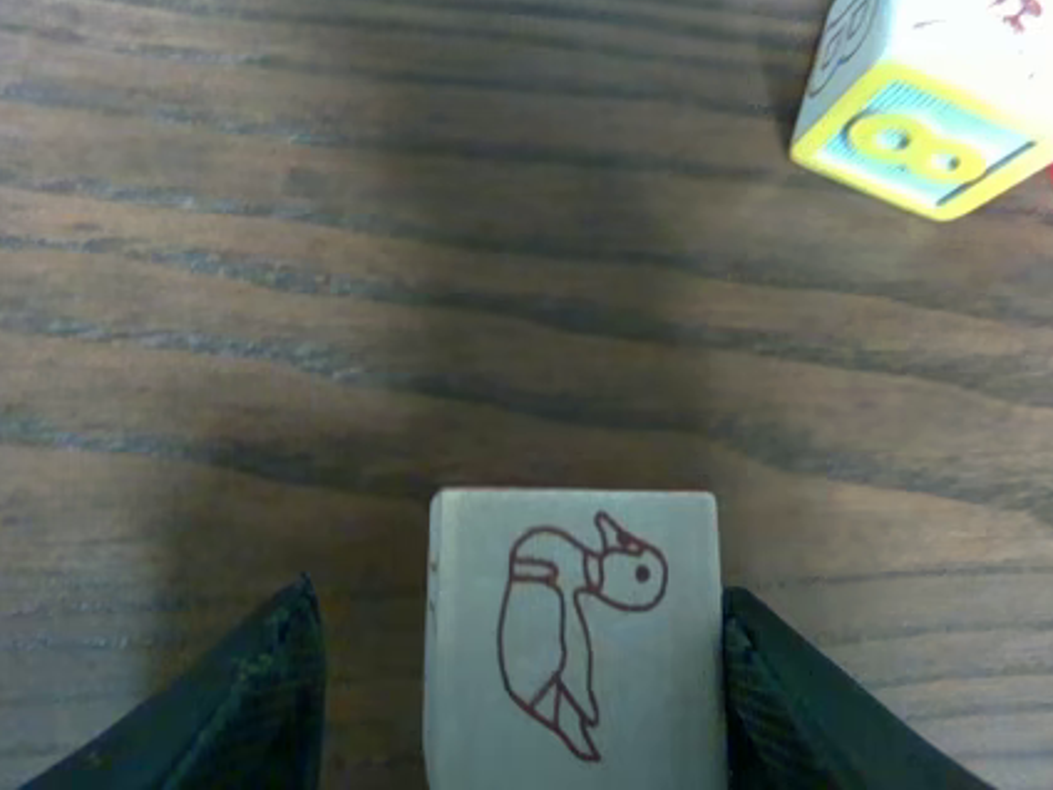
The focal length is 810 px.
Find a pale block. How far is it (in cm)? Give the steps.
Pixel: (572, 575)
Endpoints: (428, 639), (718, 639)
Size in pixels = 718 - 428 = 290 px
Actual size ~ 2.9 cm
Distance from the camera = focal length * actual size / size in pixels = 810 * 2.9 / 290 = 8.1 cm
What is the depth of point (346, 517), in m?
0.110
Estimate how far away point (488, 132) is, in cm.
12.7
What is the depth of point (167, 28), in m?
0.123
